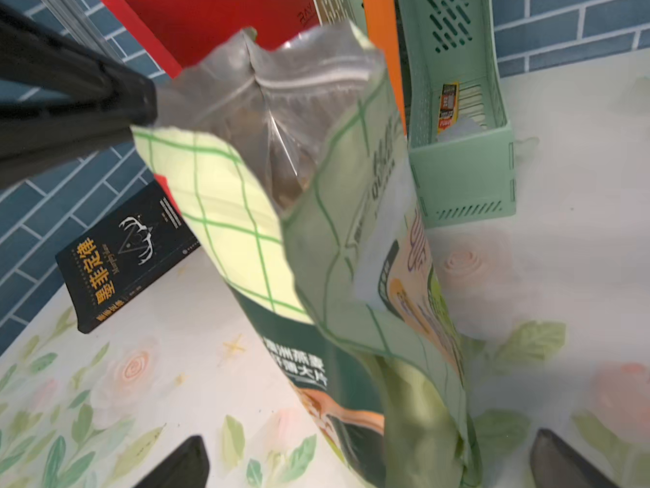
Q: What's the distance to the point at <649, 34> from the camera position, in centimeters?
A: Approximately 38.2 cm.
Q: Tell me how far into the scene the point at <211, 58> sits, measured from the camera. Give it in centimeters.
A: Depth: 13.0 cm.
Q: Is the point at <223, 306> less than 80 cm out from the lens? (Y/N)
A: Y
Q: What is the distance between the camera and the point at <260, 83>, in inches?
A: The point at <260, 83> sits about 5.2 in away.
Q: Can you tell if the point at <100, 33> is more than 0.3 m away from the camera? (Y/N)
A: Y
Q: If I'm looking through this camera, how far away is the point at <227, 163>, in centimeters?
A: Looks like 8.8 cm.
